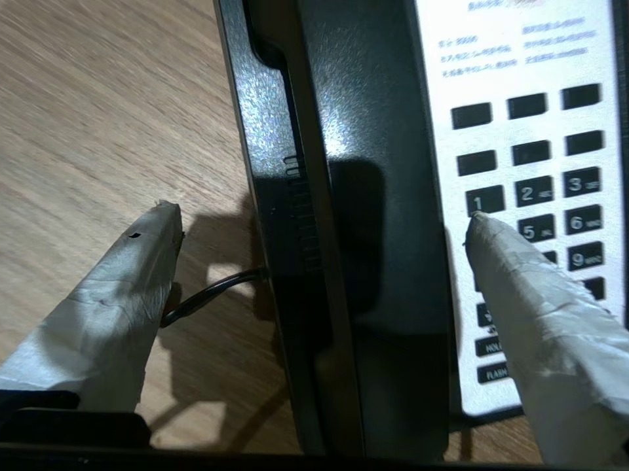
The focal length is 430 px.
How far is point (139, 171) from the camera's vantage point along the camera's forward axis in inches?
7.47

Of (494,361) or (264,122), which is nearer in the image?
(264,122)

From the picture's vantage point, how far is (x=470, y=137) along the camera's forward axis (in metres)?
0.158

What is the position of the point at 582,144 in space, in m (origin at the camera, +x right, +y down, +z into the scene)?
(0.099, -0.034, 0.164)

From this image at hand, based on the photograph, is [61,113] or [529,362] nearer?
[529,362]

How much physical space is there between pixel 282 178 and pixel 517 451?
0.196 meters

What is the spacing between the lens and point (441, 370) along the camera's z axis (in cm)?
14.9

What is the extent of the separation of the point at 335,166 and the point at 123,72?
4.76 inches

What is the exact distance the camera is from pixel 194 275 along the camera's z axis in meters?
0.193

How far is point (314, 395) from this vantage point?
0.156 meters

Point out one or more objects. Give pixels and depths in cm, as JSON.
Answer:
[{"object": "handset", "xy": [362, 197], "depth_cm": 13.6}, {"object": "keys", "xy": [546, 190], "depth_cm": 16.4}]

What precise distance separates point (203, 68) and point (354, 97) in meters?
0.092

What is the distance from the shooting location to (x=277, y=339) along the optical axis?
0.199 metres

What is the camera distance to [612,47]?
16.2cm

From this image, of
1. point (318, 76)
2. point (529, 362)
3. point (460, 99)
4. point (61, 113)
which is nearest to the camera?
point (529, 362)

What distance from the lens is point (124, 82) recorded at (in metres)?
0.188

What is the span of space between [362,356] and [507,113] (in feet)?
0.335

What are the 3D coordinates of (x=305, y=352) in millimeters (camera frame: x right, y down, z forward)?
(-3, 43, 153)
